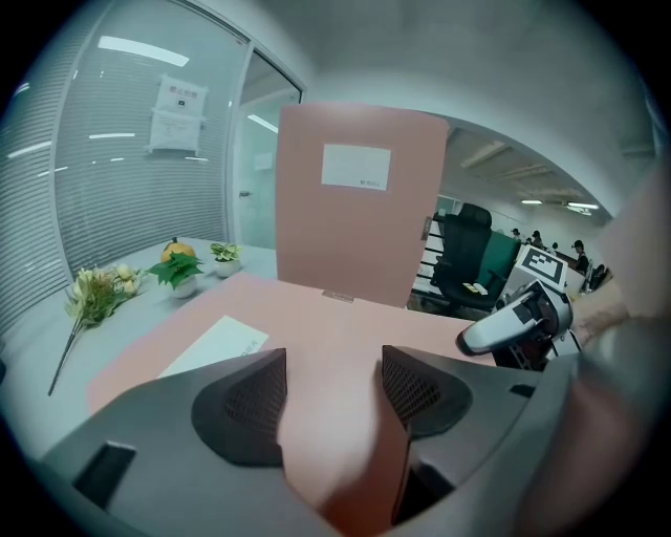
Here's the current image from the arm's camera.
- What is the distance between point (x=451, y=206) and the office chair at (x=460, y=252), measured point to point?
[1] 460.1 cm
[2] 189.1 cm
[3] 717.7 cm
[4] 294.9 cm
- 1
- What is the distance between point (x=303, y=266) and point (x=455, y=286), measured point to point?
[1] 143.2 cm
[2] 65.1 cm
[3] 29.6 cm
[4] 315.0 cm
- 1
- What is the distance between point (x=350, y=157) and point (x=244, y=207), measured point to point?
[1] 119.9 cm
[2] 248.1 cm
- 2
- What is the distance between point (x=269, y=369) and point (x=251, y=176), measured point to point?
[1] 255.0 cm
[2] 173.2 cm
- 1
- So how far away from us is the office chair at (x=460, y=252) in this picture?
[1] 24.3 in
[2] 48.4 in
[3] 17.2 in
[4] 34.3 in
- 2
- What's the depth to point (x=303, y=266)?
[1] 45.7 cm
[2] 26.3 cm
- 2
